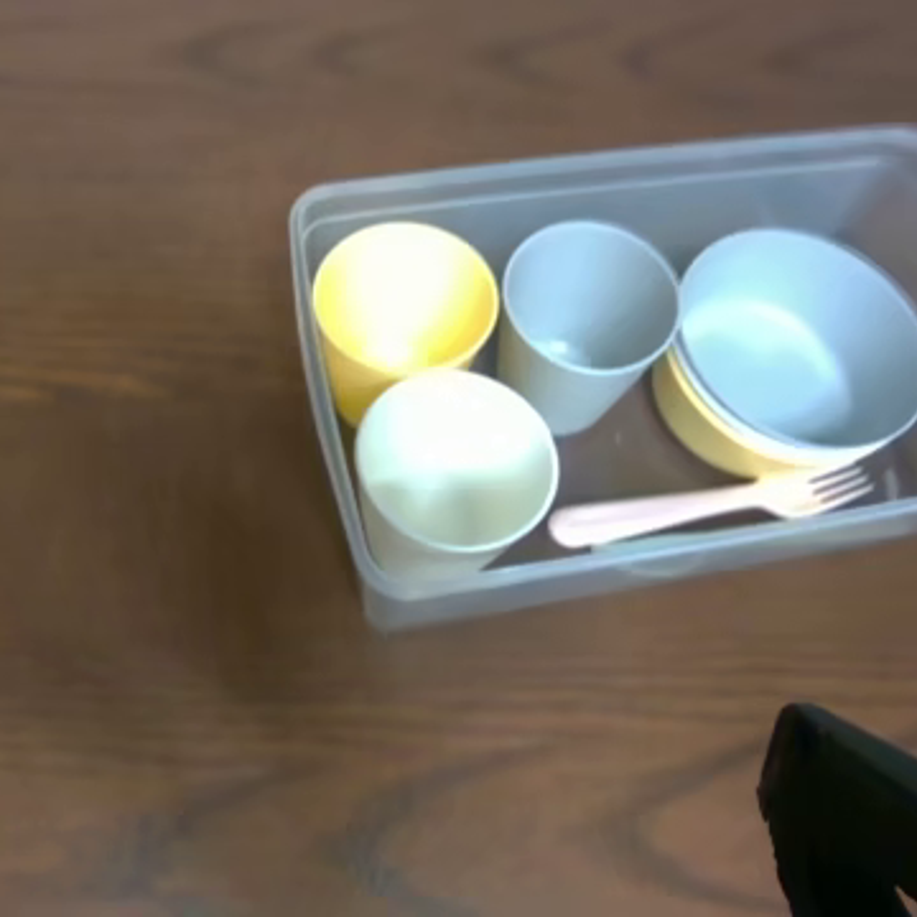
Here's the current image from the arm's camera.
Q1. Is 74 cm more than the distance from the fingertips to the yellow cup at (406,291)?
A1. yes

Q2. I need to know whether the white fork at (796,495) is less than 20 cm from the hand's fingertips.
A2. no

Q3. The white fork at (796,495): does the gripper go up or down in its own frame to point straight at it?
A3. down

